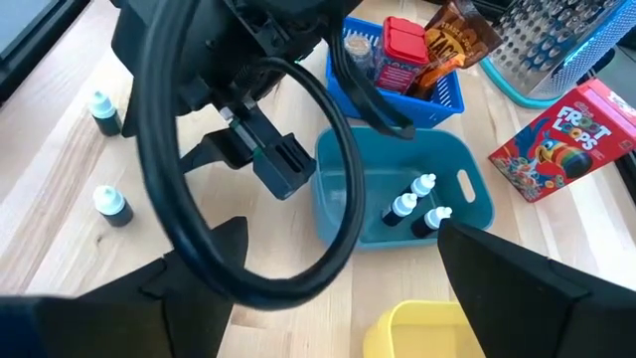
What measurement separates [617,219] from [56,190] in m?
0.599

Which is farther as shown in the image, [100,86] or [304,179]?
[100,86]

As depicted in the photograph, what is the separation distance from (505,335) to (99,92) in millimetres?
309

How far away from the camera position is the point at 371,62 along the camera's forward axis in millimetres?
351

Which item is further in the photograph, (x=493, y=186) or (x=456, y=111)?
(x=493, y=186)

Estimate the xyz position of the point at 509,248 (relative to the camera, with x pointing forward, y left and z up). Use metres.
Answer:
(0.080, -0.048, -0.018)

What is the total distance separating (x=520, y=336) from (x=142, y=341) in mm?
76

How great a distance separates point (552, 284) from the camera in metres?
0.063

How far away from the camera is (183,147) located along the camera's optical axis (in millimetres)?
306

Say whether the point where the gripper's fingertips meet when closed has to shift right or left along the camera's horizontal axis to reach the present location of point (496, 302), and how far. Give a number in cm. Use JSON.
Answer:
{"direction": "right", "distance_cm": 3.3}

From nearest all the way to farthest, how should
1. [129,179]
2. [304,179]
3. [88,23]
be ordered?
[304,179] → [129,179] → [88,23]

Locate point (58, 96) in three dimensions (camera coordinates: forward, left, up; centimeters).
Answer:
(30.1, 24.3, 7.5)

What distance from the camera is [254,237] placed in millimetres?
278

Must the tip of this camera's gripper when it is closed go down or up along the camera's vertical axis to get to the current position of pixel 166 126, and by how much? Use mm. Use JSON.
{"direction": "up", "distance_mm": 26}

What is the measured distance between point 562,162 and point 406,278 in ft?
0.672

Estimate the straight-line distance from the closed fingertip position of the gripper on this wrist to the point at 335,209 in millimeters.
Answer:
200

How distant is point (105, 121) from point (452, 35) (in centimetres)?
34.8

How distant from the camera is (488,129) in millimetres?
424

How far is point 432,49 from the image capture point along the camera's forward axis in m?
0.358

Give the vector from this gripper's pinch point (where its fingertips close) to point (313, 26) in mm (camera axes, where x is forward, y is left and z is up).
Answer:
(64, 12, 100)

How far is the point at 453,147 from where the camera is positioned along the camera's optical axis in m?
0.316

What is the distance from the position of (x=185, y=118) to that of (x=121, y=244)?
0.133 m

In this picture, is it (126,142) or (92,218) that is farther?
(126,142)

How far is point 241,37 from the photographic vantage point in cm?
17.3

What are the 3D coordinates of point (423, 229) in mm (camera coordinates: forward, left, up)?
(300, -100, -48)

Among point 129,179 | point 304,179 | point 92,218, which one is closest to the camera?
point 304,179

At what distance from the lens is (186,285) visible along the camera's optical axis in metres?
0.066
